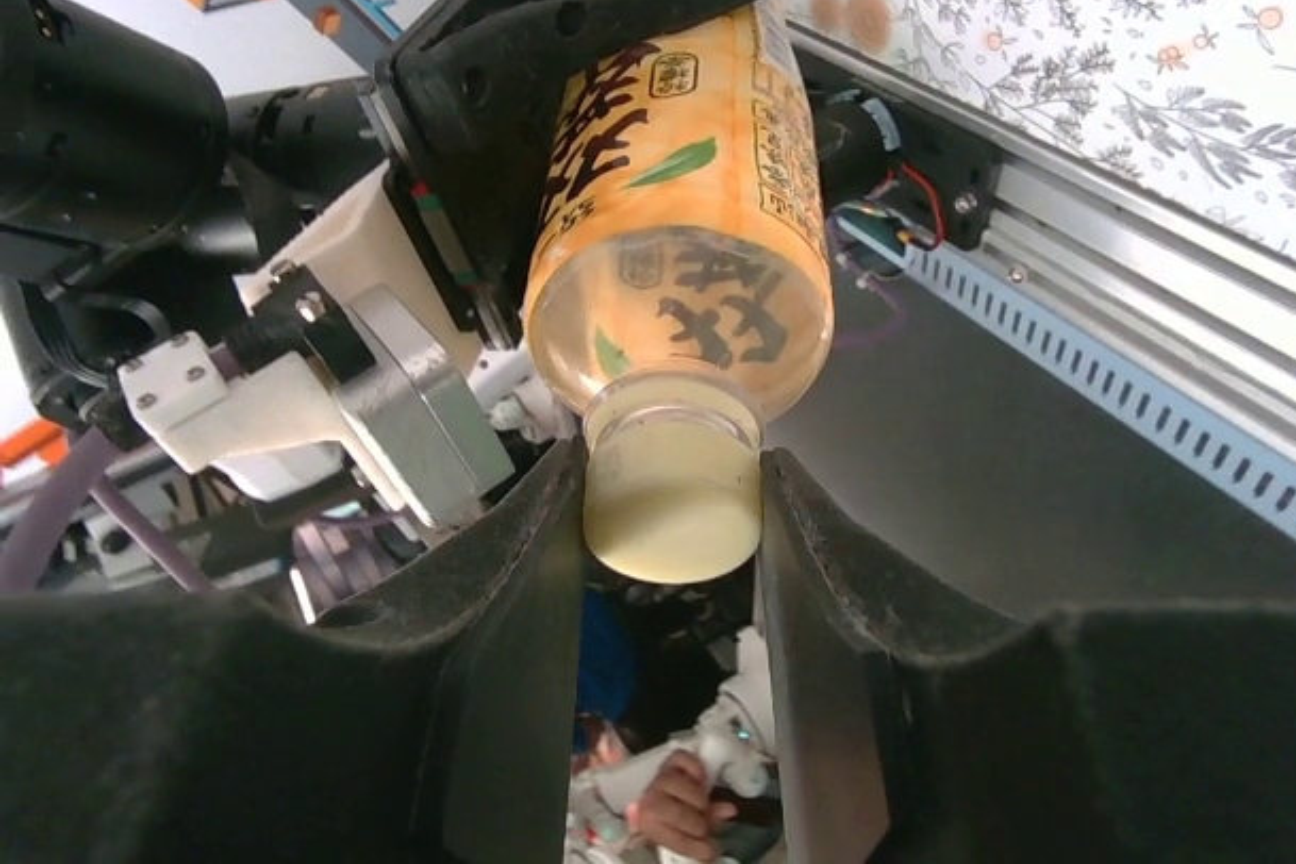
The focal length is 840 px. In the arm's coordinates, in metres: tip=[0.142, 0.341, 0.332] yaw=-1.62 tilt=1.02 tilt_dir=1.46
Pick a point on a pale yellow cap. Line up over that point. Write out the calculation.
Pale yellow cap: pixel (671, 494)
Going straight down, the gripper lands at: (766, 412)
Error right in the picture ≈ 0.016 m, ignoring height (the point only appears left of the landing spot because of the viewpoint)
Error up in the picture ≈ 0.017 m, ignoring height (the point only appears below the landing spot because of the viewpoint)
Picture right, in the arm's axes = (cos(yaw), sin(yaw)) = (cos(-1.62), sin(-1.62)) = (-0.049, -0.999)
Picture up, in the arm's axes = (-sin(yaw), cos(yaw)) = (0.999, -0.049)
Move = error right * picture right + error up * picture up = 0.016 * (-0.049, -0.999) + 0.017 * (0.999, -0.049) = (0.016, -0.017) m
Target = tip + move = (0.142, 0.341) + (0.016, -0.017) = (0.158, 0.324) m
Distance to move = sqrt(0.016^2 + (-0.017)^2) = 0.023 m
Lined up before moving (within 0.02 m)? 0.023 >= 0.02, so no
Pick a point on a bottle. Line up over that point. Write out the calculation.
Bottle: pixel (682, 205)
Going straight down, the gripper lands at: (766, 412)
Error right in the picture ≈ -0.022 m
Error up in the picture ≈ 0.036 m
Picture right, in the arm's axes = (cos(yaw), sin(yaw)) = (cos(-1.62), sin(-1.62)) = (-0.049, -0.999)
Picture up, in the arm's axes = (-sin(yaw), cos(yaw)) = (0.999, -0.049)
Move = error right * picture right + error up * picture up = -0.022 * (-0.049, -0.999) + 0.036 * (0.999, -0.049) = (0.037, 0.020) m
Target = tip + move = (0.142, 0.341) + (0.037, 0.020) = (0.179, 0.361) m
Distance to move = sqrt(0.037^2 + 0.020^2) = 0.042 m
Lined up before moving (within 0.02 m)? 0.042 >= 0.02, so no
